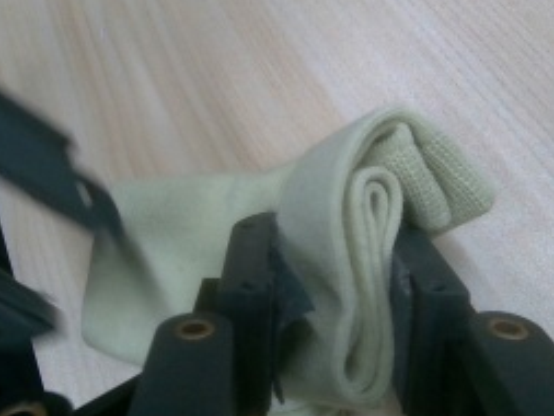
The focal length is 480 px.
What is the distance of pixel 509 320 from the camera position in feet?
0.22

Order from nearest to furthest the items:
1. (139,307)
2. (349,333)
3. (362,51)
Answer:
(349,333) < (139,307) < (362,51)

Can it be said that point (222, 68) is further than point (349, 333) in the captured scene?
Yes

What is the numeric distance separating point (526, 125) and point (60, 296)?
0.14 meters

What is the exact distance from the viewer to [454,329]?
0.07 meters

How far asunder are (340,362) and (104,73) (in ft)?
0.43

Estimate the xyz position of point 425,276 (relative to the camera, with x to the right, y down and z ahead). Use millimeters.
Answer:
(23, 10, 72)

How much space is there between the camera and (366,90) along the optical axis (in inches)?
5.20

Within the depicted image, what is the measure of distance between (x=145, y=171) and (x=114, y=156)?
1.3 cm

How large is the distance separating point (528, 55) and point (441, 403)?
3.72 inches

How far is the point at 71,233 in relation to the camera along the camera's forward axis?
14.6 cm

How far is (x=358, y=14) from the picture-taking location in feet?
0.46

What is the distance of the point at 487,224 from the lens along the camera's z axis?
0.368ft

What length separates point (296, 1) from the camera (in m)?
0.15

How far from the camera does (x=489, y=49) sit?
0.13 m

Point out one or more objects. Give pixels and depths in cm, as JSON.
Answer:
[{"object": "pale green knitted sock", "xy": [340, 244], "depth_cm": 7.6}]

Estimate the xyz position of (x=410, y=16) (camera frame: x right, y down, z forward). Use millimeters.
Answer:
(38, -54, 135)

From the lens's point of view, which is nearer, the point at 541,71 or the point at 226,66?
the point at 541,71
